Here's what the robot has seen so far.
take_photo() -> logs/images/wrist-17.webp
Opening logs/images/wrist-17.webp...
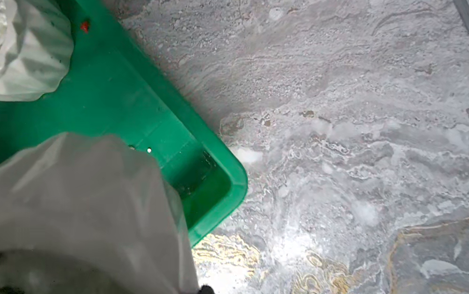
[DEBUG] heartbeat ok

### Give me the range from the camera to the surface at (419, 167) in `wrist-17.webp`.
about 29.2 centimeters

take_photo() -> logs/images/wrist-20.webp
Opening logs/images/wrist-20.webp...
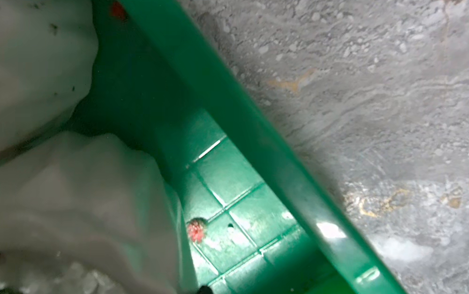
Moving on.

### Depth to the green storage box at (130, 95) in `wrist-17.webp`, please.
about 25.7 centimeters

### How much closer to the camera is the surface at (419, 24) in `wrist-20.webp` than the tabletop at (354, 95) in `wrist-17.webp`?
14.1 centimeters

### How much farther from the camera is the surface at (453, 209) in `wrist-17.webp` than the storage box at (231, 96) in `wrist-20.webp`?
21.2 centimeters

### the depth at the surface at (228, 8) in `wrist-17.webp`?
about 26.1 centimeters

